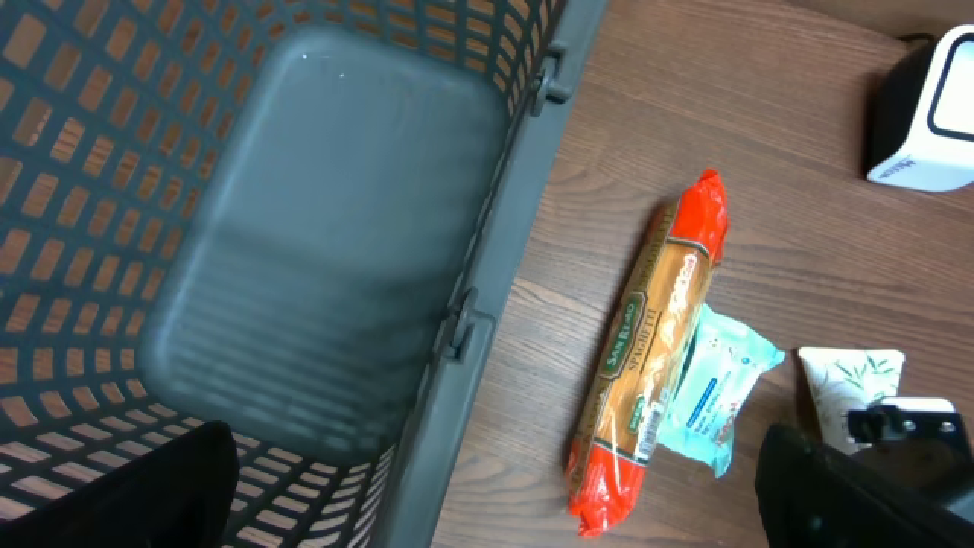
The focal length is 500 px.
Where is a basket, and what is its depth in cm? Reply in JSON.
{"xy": [279, 157], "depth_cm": 44.1}
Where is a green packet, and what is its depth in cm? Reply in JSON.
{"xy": [732, 355], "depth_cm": 42.3}
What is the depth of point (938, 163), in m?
0.438
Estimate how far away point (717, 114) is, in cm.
49.3
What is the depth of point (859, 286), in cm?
47.3
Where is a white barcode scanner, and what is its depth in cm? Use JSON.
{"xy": [921, 131], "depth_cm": 42.9}
